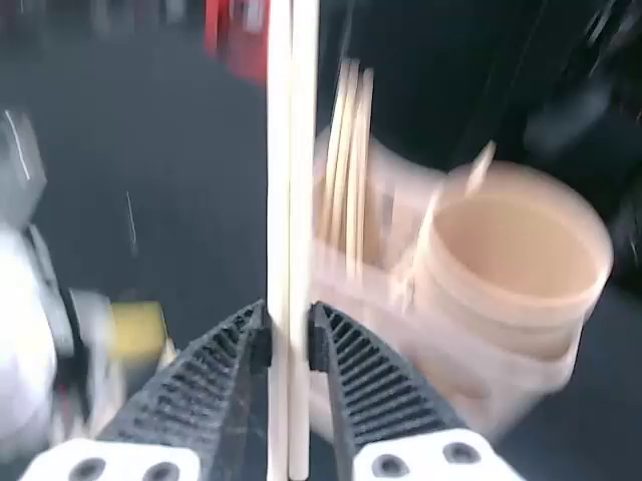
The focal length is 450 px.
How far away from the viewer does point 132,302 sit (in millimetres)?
332

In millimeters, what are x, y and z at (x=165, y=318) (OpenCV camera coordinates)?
(-108, 60, 328)

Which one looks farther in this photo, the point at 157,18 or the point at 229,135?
the point at 157,18

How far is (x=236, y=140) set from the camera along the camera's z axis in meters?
0.438

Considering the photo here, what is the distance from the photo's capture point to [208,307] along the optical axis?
0.337m

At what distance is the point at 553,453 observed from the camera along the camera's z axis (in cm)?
30.5

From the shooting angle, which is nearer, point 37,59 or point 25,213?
point 25,213

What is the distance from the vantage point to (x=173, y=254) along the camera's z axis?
0.358m

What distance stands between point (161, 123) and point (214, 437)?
0.406 m

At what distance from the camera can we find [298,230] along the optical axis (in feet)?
0.403

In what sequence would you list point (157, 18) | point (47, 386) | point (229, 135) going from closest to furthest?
point (47, 386), point (229, 135), point (157, 18)

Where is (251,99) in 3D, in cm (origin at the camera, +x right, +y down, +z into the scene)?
(-6.7, -14.0, 47.6)

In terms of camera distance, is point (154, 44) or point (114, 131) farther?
point (154, 44)

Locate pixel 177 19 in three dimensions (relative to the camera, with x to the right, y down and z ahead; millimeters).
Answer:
(-167, -259, 552)

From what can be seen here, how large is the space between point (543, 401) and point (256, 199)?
271mm

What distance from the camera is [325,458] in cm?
28.6

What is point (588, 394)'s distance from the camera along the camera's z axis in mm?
328

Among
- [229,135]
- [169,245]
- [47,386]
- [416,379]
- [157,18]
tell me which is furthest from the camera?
[157,18]

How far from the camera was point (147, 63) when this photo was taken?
1.622 ft

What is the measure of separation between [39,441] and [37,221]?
16.8cm

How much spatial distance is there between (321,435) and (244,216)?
184 mm

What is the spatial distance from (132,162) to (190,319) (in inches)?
6.40

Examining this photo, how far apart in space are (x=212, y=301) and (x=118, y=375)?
0.256 feet
